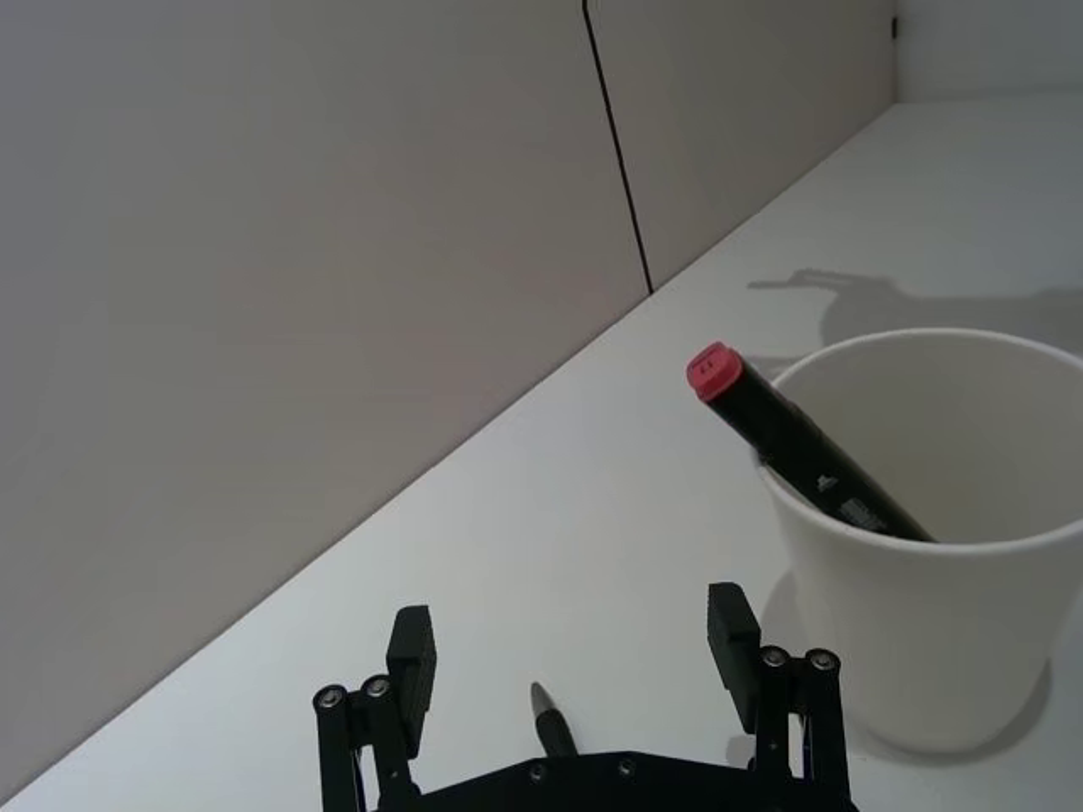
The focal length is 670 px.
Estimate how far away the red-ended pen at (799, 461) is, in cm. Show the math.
True span ≈ 1.6 cm
Edges: (783, 479), (824, 436)
Apparent span = sqrt((824 - 783)^2 + (479 - 436)^2) = 59 px
Depth = focal length * true span / apparent span = 670 * 1.6 / 59 = 18.2 cm
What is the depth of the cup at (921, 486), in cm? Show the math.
True span ≈ 13.7 cm
Edges: (921, 330), (921, 750)
Apparent span = 750 - 330 = 420 px
Depth = focal length * true span / apparent span = 670 * 13.7 / 420 = 21.9 cm
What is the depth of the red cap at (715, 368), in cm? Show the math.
True span ≈ 1.4 cm
Edges: (693, 387), (736, 352)
Apparent span = sqrt((736 - 693)^2 + (387 - 352)^2) = 55 px
Depth = focal length * true span / apparent span = 670 * 1.4 / 55 = 17.1 cm
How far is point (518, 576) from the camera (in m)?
0.333
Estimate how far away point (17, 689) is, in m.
0.294
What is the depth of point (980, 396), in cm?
20.4
